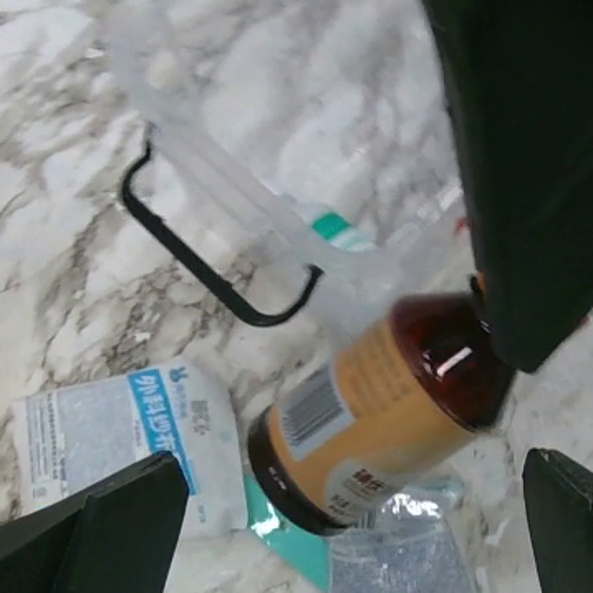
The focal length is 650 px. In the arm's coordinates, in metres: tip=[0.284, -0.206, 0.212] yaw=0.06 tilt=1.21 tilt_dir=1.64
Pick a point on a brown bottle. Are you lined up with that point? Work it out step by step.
Brown bottle: pixel (408, 393)
Spot straight below the gripper: (357, 488)
Offset right in the picture ≈ 0.014 m
Offset up in the picture ≈ 0.020 m
Picture right, in the arm's axes = (cos(yaw), sin(yaw)) = (cos(0.06), sin(0.06)) = (0.998, 0.060)
Picture up, in the arm's axes = (-sin(yaw), cos(yaw)) = (-0.060, 0.998)
Move = offset right × picture right + offset up × picture up = 0.014 × (0.998, 0.060) + 0.020 × (-0.060, 0.998) = (0.013, 0.021) m
Target = tip + move = (0.284, -0.206) + (0.013, 0.021) = (0.297, -0.185) m
Length of the move = √(0.013² + 0.021²) = 0.025 m
Lined up (within 0.02 m)? 0.025 ≥ 0.02, so no
